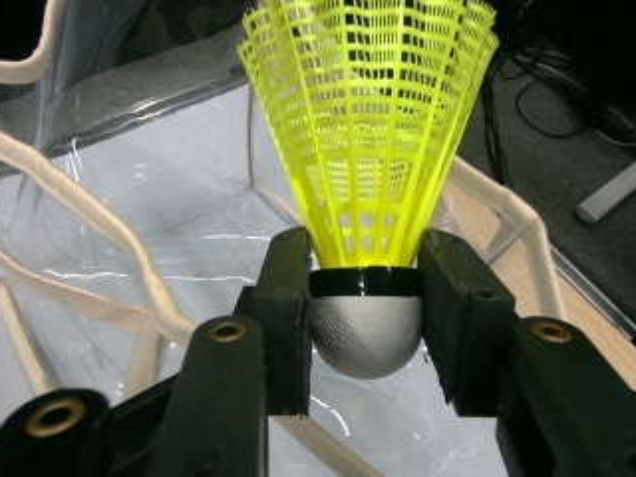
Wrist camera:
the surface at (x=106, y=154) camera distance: 40 centimetres
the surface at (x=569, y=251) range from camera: 119 centimetres
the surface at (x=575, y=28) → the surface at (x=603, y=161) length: 53 centimetres
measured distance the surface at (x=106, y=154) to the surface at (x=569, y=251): 120 centimetres
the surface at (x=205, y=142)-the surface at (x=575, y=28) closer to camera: The surface at (x=205, y=142)
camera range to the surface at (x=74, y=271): 33 centimetres
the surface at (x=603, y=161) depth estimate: 138 centimetres
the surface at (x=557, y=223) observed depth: 124 centimetres
